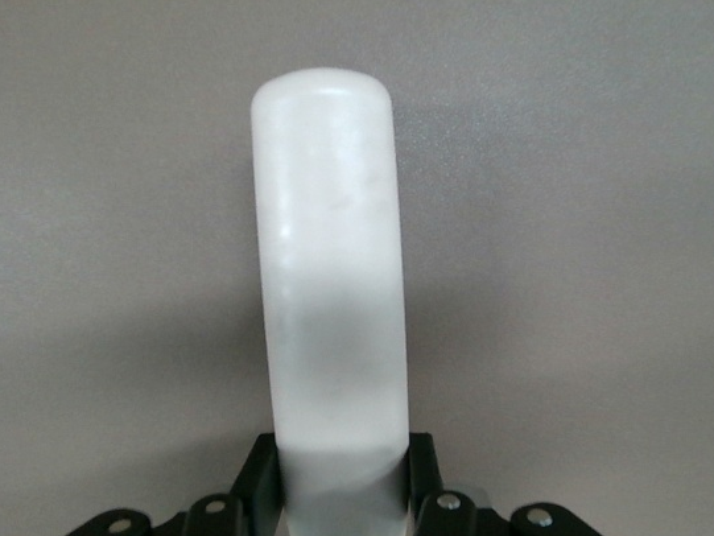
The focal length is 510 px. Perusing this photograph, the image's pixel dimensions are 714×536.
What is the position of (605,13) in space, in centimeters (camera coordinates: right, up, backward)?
(8.7, 8.9, -17.5)

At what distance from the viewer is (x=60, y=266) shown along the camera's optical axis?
0.192m

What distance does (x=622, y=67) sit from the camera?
17.6 centimetres

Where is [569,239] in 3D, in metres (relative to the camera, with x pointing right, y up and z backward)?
(0.077, 0.010, -0.182)

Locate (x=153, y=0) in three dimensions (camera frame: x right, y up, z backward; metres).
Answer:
(-0.071, 0.094, -0.182)

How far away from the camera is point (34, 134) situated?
0.616ft

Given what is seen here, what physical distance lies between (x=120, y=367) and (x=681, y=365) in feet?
0.690

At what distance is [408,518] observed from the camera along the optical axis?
15.4 cm

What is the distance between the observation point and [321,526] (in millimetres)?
141

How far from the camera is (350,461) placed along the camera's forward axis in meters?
0.137

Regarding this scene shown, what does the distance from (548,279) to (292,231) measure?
0.332 ft

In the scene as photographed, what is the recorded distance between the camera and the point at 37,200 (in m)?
0.190

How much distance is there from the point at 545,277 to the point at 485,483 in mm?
82

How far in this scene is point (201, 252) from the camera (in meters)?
0.189

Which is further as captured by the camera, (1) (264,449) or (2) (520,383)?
(2) (520,383)

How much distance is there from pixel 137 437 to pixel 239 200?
0.099 metres

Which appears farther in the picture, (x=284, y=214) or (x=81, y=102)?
(x=81, y=102)

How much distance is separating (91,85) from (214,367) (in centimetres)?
11.1

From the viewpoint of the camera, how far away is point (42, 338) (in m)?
0.194

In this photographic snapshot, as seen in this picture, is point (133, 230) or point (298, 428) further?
point (133, 230)

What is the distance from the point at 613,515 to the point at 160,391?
0.180 metres
